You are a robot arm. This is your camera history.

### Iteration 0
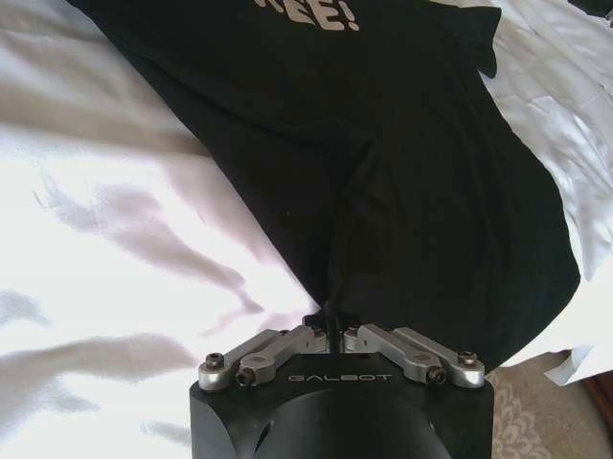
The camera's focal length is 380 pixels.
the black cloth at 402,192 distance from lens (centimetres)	32

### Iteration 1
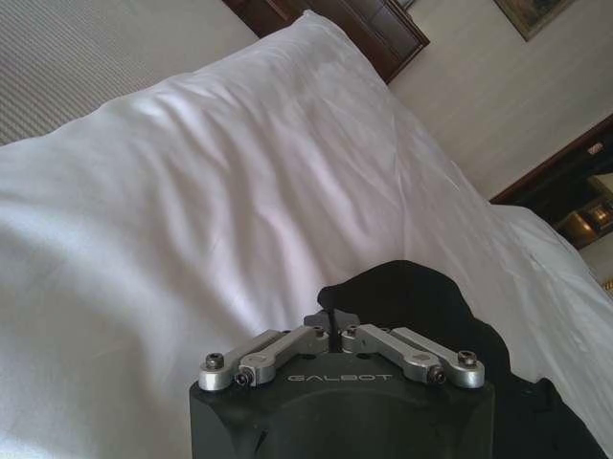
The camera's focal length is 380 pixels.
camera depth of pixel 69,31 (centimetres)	56
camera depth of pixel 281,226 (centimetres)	30
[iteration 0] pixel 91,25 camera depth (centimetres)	24

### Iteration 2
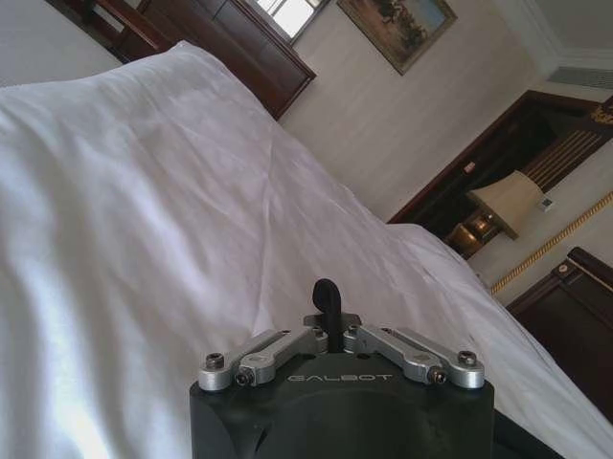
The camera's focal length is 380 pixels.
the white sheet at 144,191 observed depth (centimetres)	36

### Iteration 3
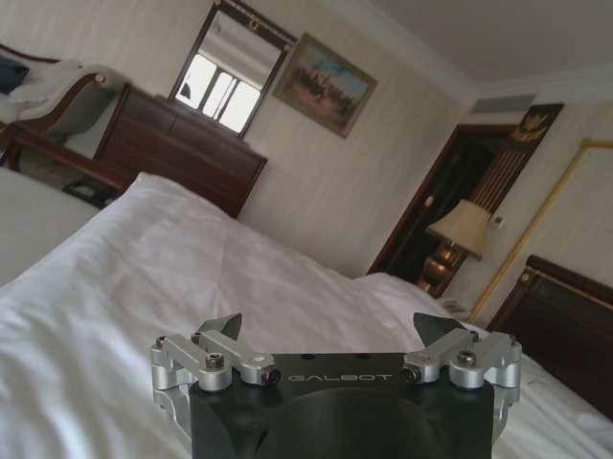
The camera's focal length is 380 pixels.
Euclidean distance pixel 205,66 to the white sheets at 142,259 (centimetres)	273
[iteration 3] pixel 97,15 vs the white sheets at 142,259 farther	pixel 97,15
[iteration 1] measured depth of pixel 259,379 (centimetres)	13
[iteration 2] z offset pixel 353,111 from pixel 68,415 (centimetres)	312
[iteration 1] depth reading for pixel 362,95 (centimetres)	87
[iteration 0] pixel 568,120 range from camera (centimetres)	56
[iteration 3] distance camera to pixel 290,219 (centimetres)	368
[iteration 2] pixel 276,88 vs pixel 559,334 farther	pixel 276,88
